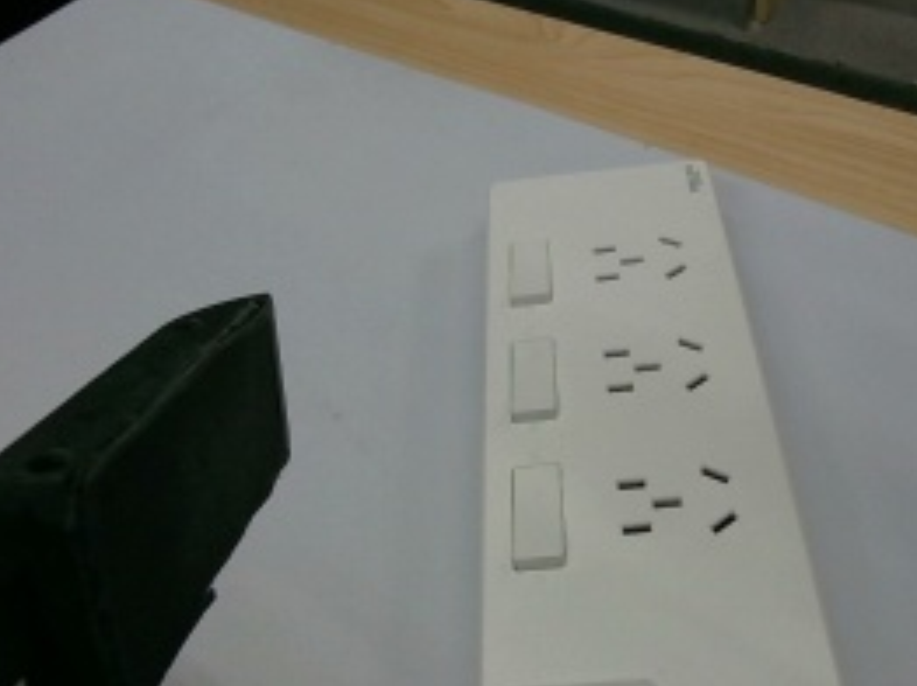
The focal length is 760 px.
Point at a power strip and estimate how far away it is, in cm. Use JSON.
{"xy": [649, 593], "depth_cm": 19.0}
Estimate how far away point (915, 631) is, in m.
0.200
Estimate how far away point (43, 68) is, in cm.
44.6
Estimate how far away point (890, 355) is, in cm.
25.5
